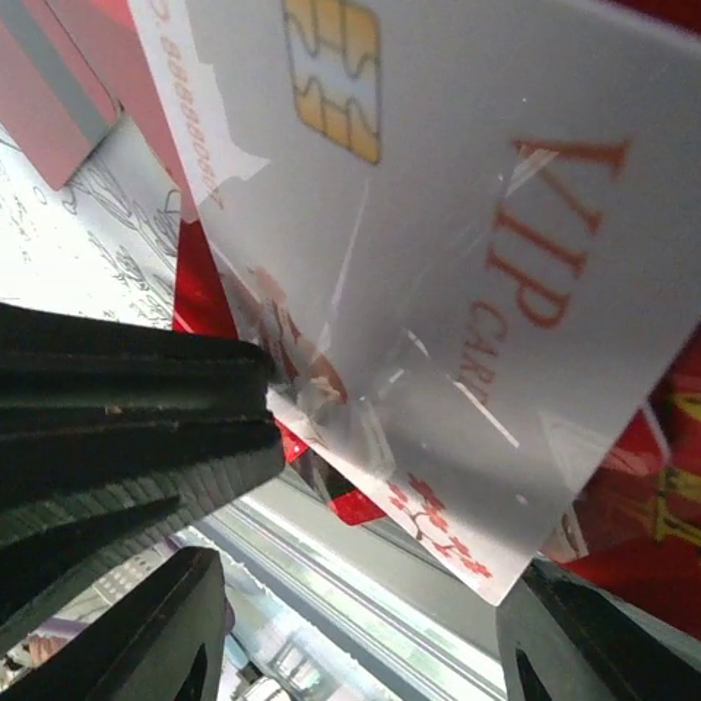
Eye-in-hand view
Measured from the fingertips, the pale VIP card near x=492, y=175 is 7.3 cm away.
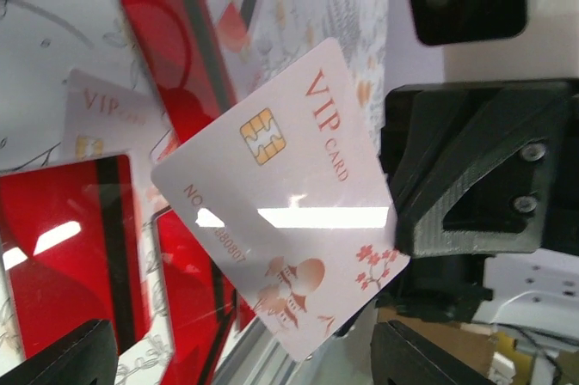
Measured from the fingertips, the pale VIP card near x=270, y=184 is 4.0 cm away.
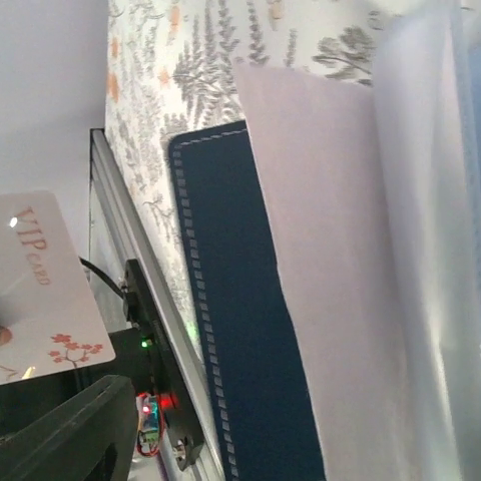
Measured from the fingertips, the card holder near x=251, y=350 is 2.2 cm away.
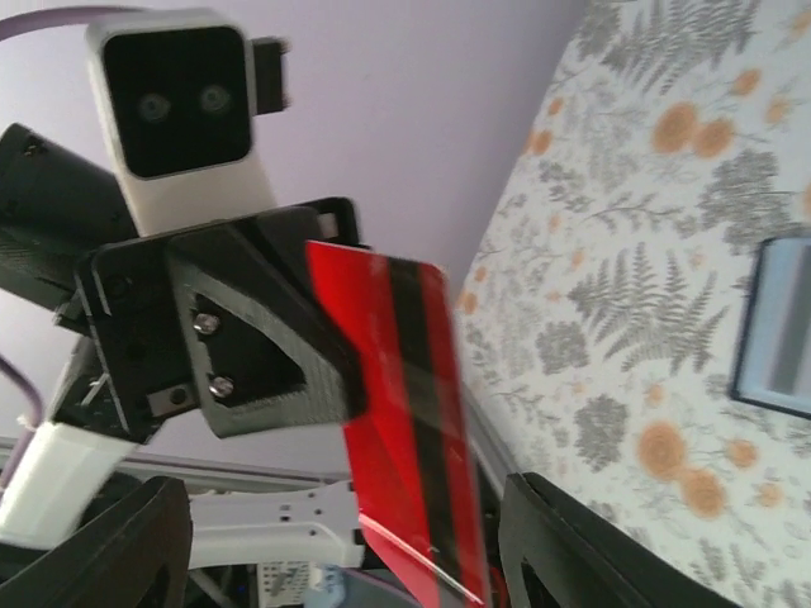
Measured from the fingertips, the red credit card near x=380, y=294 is 3.8 cm away.
